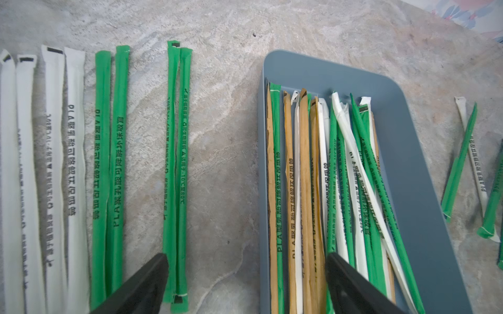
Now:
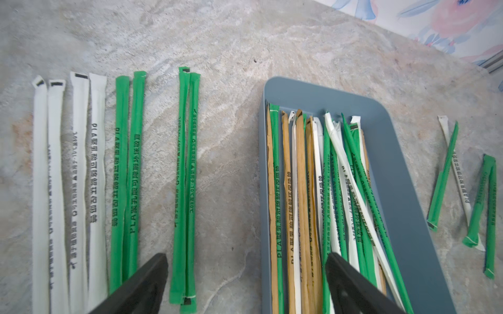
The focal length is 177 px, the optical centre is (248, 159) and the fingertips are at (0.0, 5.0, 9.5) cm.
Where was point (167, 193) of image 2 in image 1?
[156, 183]
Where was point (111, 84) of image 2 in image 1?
[90, 60]
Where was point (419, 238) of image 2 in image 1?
[433, 230]
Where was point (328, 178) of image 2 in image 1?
[334, 165]
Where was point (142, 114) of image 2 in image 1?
[126, 95]
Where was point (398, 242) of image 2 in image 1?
[409, 233]
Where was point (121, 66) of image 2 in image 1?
[102, 40]
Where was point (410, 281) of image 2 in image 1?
[422, 273]
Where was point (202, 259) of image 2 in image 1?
[195, 254]
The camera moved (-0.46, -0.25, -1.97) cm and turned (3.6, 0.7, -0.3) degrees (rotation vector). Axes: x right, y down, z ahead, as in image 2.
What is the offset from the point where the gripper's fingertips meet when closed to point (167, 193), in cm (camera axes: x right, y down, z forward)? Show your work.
Same point in image 1: (156, 183)
Lens distortion: small
Corrected for the turn = (156, 183) rotated by (-3.6, -0.7, 0.3) degrees = (152, 194)
Shift in x = 152 - 167 = -15 px
Pixels from centre = 152 - 248 = -96 px
Depth = (focal length · move right - pixels from centre · move ahead) / shift = (177 · (-0.46) - (-96) · (-1.97)) / (-15) = (-81.42 - 189.12) / (-15) = -270.54 / (-15) = 18.0 cm
Right of the camera ≈ -8.2 cm
Down from the camera ≈ 3.3 cm
From the fingertips = (right, down, depth) - fingertips = (-8.2, 3.3, 18.0) - (0.0, 5.0, 9.5) = (-8.2, -1.7, 8.5) cm
Would the fingertips close on that exact spot? no
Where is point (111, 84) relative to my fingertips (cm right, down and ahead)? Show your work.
Same point in image 1: (90, 60)
Lens distortion: small
Corrected for the turn = (90, 60) rotated by (-3.6, -0.7, 0.3) degrees = (92, 72)
Shift in x = 92 - 111 = -19 px
Pixels from centre = 92 - 248 = -156 px
Depth = (focal length · move right - pixels from centre · move ahead) / shift = (177 · (-0.46) - (-156) · (-1.97)) / (-19) = (-81.42 - 307.32) / (-19) = -388.74 / (-19) = 20.5 cm
Right of the camera ≈ -15.9 cm
Down from the camera ≈ -8.1 cm
From the fingertips = (right, down, depth) - fingertips = (-15.9, -8.1, 20.5) - (0.0, 5.0, 9.5) = (-15.9, -13.1, 11.0) cm
Would the fingertips close on that exact spot? no
